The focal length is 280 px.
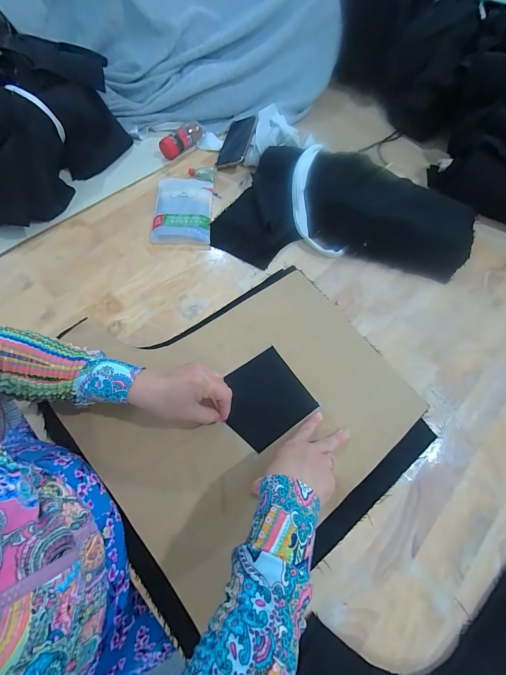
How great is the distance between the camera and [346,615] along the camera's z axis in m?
0.312

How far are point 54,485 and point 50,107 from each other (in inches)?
26.13

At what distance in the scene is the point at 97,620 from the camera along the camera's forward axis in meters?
0.259

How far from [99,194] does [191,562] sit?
678 millimetres

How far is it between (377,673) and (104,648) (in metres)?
0.286

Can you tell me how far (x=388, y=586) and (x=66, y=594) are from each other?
0.336 meters

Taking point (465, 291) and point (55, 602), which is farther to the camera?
point (465, 291)

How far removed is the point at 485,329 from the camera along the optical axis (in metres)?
0.474

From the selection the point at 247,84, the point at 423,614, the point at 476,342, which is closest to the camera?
the point at 423,614

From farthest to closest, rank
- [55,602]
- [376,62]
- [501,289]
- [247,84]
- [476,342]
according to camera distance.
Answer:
[376,62] > [247,84] > [501,289] > [476,342] > [55,602]

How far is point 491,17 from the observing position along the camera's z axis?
0.609 m

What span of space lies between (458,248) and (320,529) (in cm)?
51.6

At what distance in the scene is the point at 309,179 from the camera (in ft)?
1.742

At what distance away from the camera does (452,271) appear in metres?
0.499

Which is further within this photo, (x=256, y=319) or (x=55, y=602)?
(x=256, y=319)

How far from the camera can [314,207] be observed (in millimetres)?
528

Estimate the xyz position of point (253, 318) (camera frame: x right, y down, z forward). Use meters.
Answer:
(0.000, -0.031, 0.457)

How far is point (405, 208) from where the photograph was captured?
0.511 m

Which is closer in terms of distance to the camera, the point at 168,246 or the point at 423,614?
the point at 423,614

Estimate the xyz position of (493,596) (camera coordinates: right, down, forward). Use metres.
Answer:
(0.281, 0.303, 0.323)

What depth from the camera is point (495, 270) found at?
0.525 metres

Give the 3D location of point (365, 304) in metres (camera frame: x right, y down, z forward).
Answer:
(0.199, -0.058, 0.489)

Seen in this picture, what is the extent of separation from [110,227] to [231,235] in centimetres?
24.6
